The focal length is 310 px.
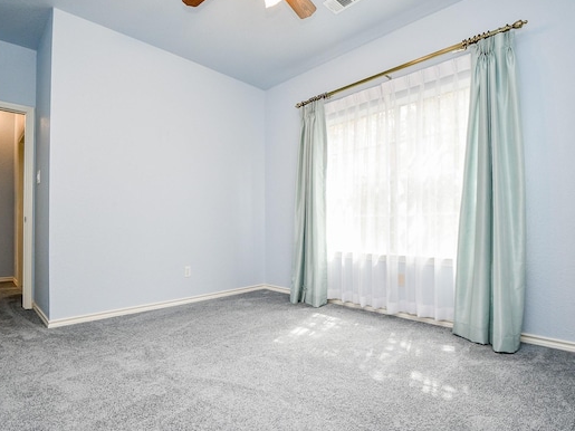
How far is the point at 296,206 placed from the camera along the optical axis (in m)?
3.47

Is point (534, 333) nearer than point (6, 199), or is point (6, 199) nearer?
point (534, 333)

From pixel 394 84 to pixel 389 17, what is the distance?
0.54 m

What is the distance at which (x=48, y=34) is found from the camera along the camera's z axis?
2.57m

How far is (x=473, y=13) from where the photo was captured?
8.13ft

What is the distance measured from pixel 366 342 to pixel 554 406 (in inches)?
39.2

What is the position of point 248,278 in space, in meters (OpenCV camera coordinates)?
(-0.50, 0.80, 3.83)

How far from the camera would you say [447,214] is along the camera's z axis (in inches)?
98.8

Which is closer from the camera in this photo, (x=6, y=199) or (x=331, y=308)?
(x=331, y=308)

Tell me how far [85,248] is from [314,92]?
283 centimetres

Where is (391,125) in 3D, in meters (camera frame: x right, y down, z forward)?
(0.92, -0.80, 2.84)

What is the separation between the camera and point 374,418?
1289 mm

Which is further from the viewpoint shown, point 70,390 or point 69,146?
point 69,146

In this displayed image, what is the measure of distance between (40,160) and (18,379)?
6.61ft

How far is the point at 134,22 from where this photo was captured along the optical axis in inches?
105

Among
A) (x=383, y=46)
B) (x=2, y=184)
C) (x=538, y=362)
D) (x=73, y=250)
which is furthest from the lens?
(x=2, y=184)

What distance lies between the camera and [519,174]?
6.93 feet

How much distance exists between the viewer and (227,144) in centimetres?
369

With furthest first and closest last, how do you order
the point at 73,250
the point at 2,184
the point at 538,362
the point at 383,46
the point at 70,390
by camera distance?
the point at 2,184 > the point at 383,46 > the point at 73,250 > the point at 538,362 > the point at 70,390

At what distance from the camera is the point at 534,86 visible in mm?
2214

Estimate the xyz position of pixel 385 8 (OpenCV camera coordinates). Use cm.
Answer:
(79, -169, 260)

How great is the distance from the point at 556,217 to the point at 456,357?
1.14 metres

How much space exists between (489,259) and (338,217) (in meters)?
1.38
